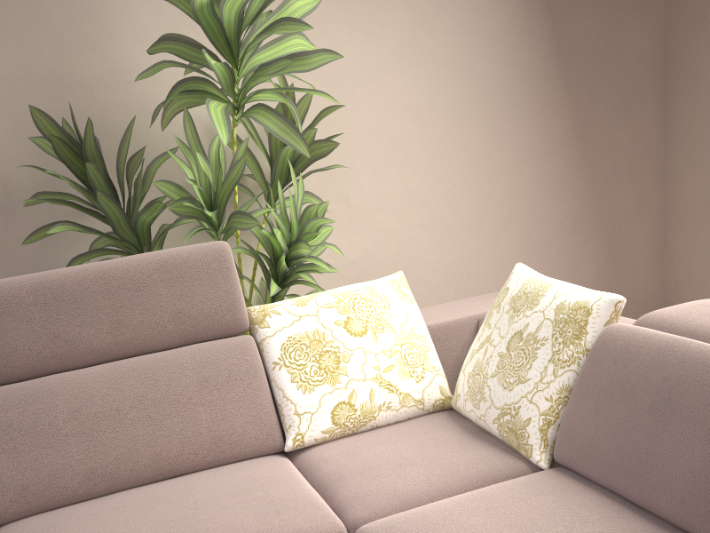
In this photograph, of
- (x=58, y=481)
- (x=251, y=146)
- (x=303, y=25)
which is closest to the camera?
(x=58, y=481)

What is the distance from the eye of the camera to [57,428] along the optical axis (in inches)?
80.1

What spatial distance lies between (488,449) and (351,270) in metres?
1.53

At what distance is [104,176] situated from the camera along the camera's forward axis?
2.63m

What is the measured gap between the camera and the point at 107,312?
2.18 m

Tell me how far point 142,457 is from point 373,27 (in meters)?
1.97

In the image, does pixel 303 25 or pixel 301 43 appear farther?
pixel 301 43

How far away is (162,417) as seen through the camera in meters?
2.11

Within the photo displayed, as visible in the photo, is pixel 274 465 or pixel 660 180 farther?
pixel 660 180

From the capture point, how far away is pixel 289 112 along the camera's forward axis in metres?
2.93

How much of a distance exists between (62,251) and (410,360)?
4.76ft

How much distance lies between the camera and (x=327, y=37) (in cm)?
328

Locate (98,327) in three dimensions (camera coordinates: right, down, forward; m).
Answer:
(-0.68, 0.16, 2.17)

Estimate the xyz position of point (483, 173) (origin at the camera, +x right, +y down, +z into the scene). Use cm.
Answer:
(54, -37, 355)

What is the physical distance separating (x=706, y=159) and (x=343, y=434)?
2261 millimetres

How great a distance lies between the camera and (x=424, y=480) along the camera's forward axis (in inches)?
72.7

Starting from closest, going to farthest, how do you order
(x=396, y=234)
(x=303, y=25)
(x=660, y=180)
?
(x=303, y=25) < (x=396, y=234) < (x=660, y=180)

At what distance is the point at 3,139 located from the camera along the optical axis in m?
2.93

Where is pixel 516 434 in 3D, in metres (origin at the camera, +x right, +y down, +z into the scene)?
(0.39, 0.40, 1.93)

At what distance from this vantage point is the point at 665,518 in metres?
1.49

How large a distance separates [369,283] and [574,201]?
163 cm

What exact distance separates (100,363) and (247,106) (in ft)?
4.40

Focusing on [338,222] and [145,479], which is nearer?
[145,479]
